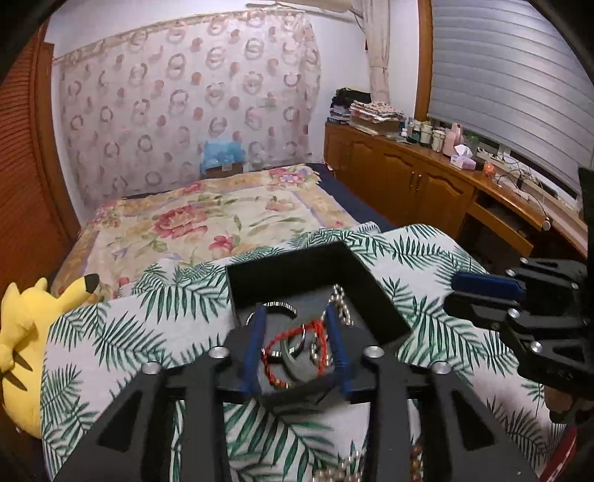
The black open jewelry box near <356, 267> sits 23 cm from the camera.
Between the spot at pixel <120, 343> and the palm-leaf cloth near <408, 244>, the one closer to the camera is the spot at pixel <120, 343>.
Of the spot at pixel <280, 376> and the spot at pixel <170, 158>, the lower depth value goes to the spot at pixel <280, 376>.
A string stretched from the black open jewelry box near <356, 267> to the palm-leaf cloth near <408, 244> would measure 17 cm.
